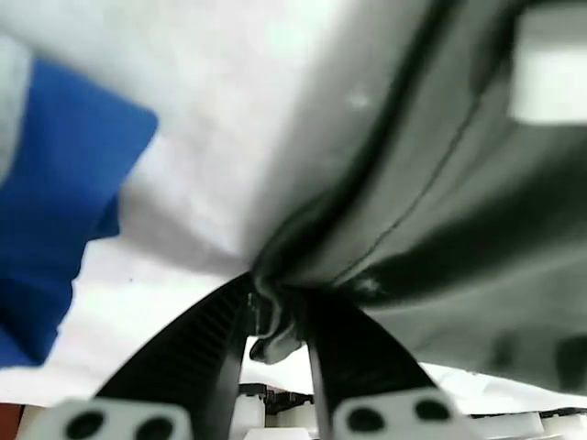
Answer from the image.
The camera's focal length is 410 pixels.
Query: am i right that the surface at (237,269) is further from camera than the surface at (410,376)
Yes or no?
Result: Yes.
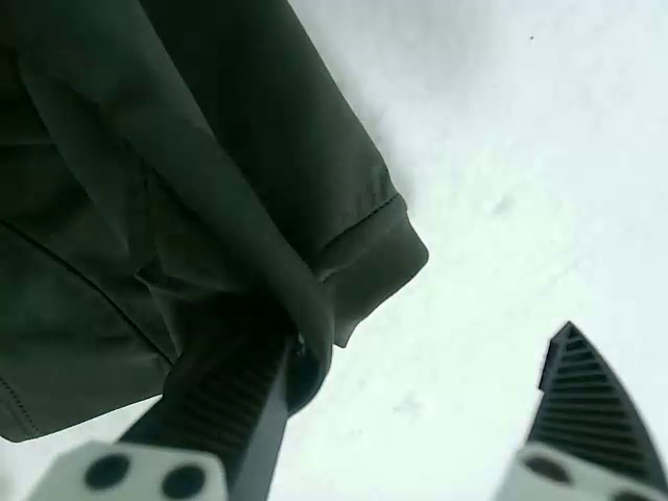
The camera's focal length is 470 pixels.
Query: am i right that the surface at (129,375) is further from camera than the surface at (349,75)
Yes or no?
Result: Yes.
